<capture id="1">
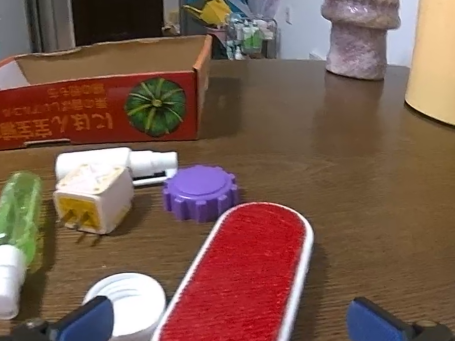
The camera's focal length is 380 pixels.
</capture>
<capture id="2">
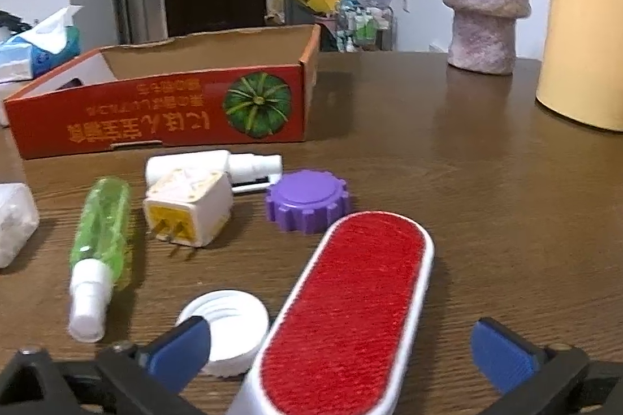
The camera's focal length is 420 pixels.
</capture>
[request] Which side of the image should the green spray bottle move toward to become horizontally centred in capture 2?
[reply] right
